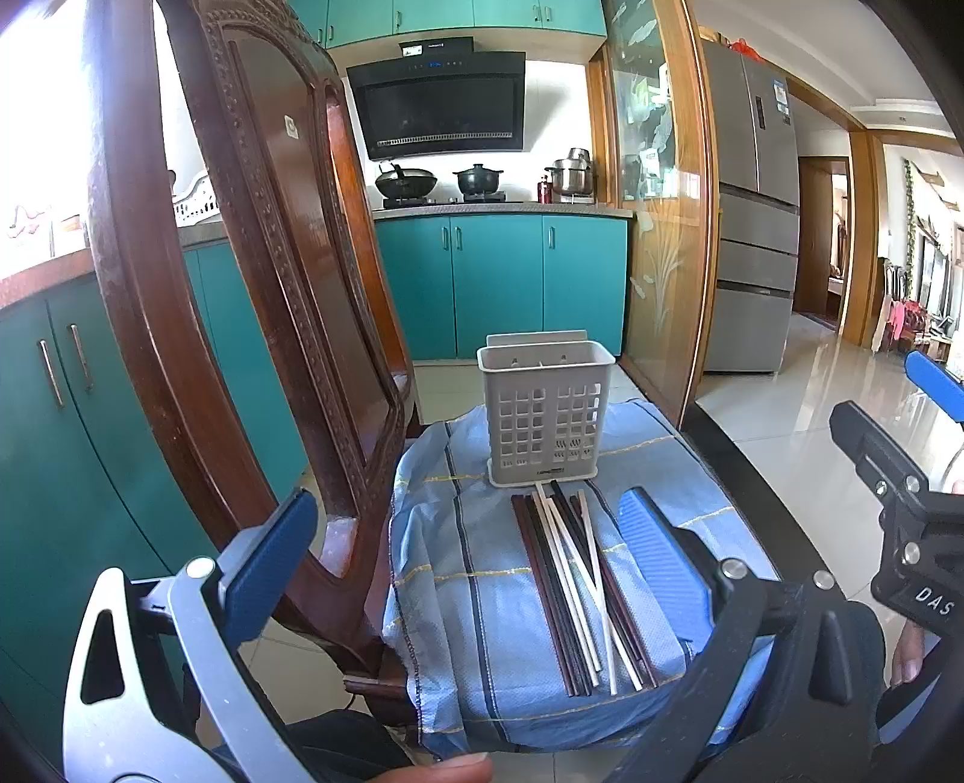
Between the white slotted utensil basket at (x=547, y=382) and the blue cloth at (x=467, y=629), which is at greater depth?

The white slotted utensil basket

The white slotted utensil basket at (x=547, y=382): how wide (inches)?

5 inches

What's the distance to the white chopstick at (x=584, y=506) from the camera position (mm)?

377 millimetres

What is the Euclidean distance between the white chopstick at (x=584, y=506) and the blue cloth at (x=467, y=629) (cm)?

19 centimetres

